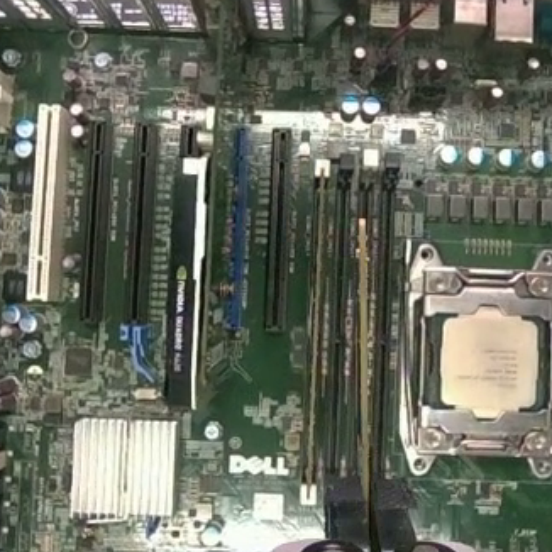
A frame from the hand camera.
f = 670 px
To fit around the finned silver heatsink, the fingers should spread 43 mm.
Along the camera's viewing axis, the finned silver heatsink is 288 mm out.
